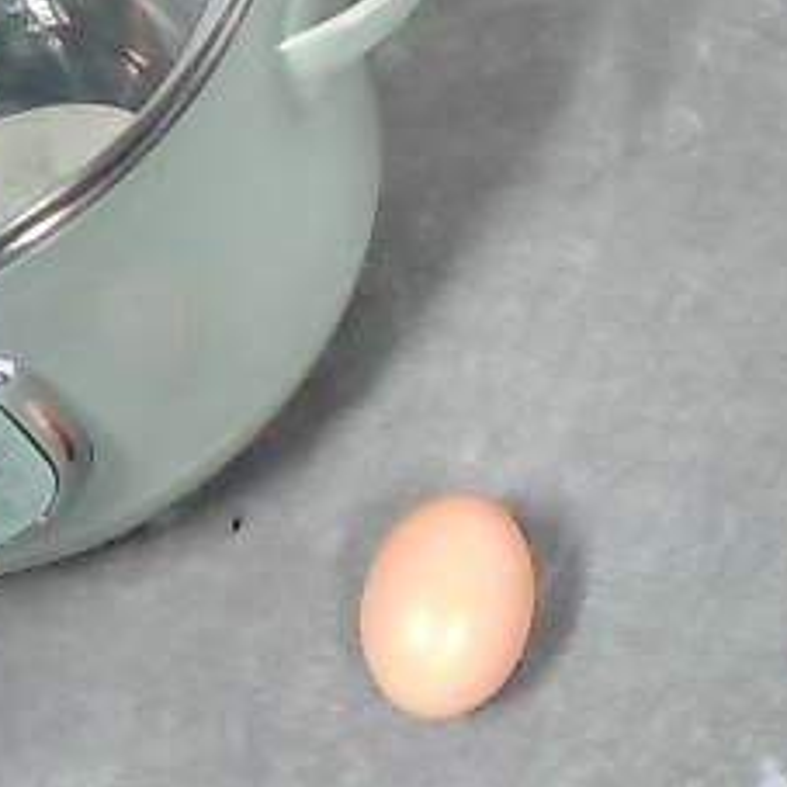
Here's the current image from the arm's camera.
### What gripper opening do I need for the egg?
42 mm

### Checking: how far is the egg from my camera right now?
377 mm

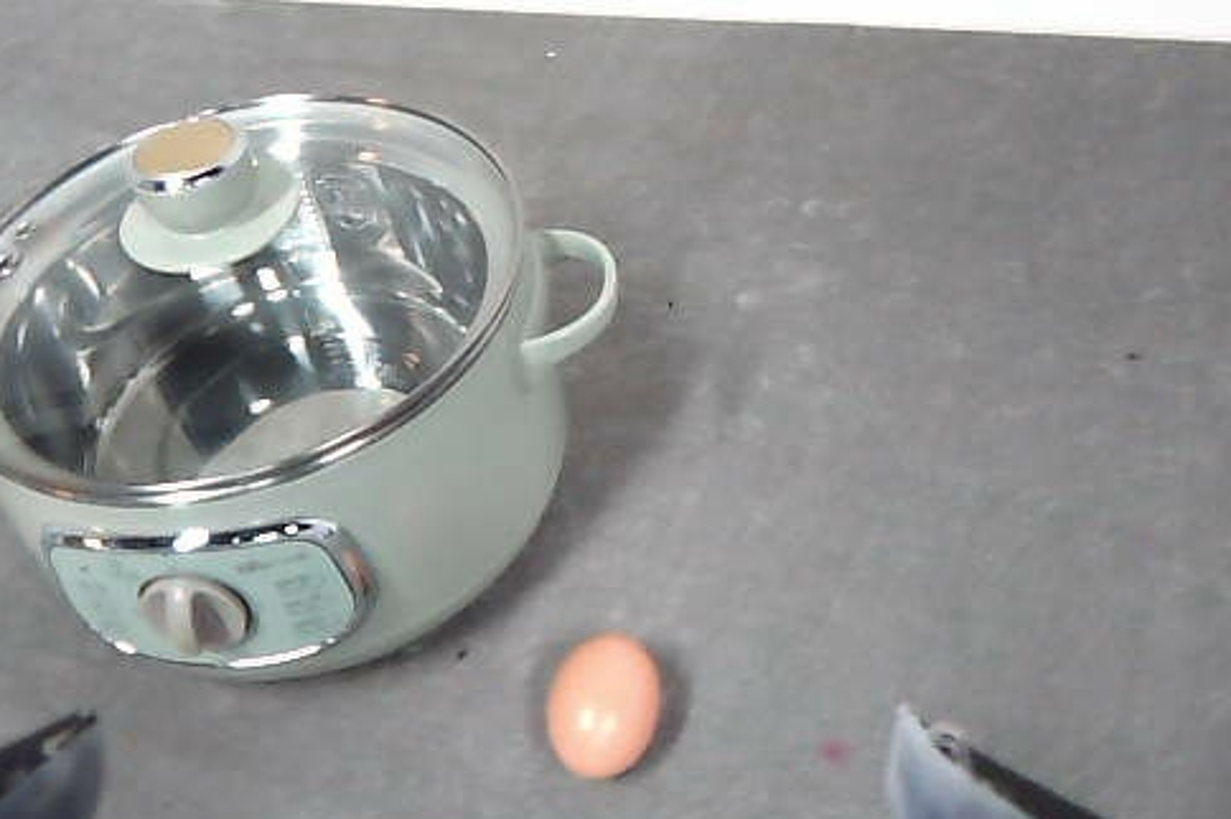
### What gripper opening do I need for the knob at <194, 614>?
38 mm

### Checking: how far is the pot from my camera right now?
551 mm

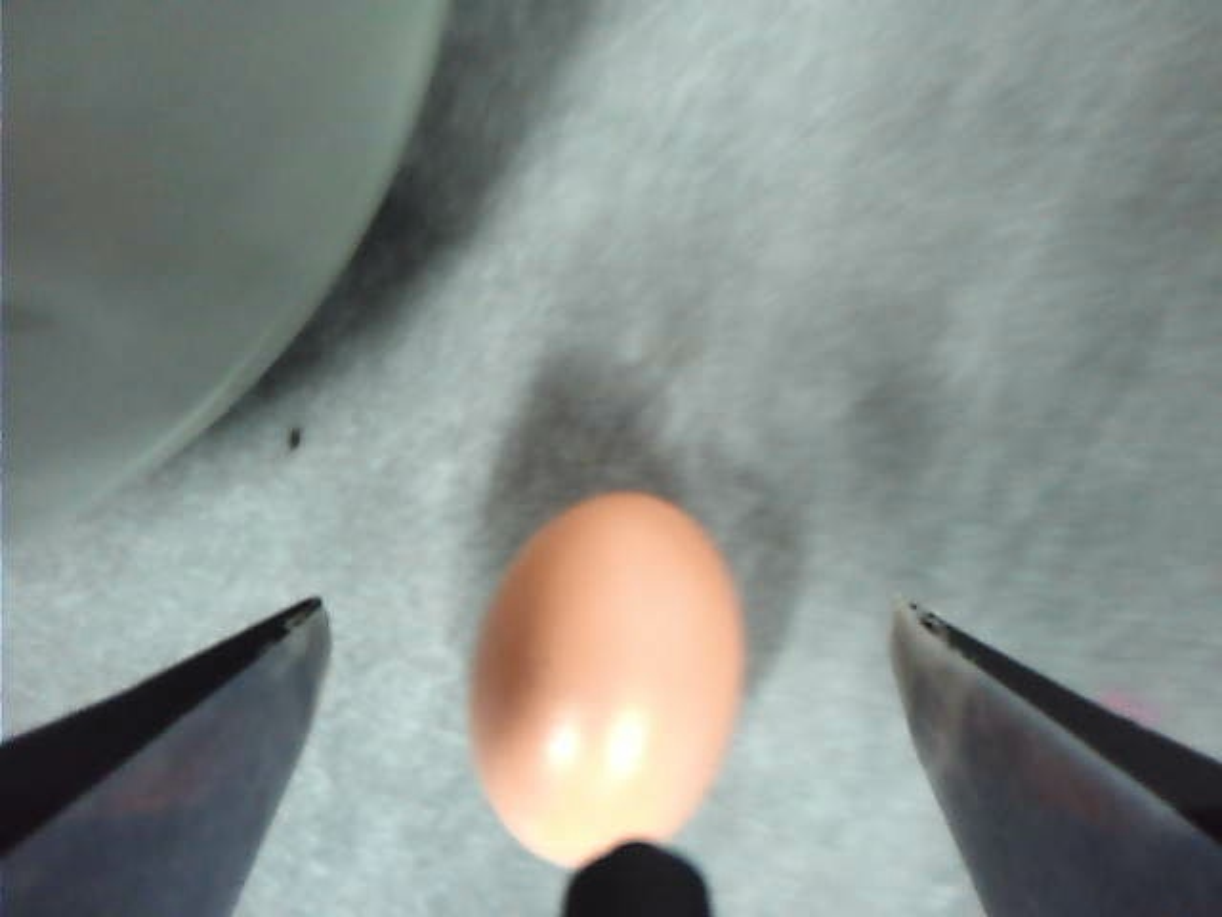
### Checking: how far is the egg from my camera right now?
125 mm

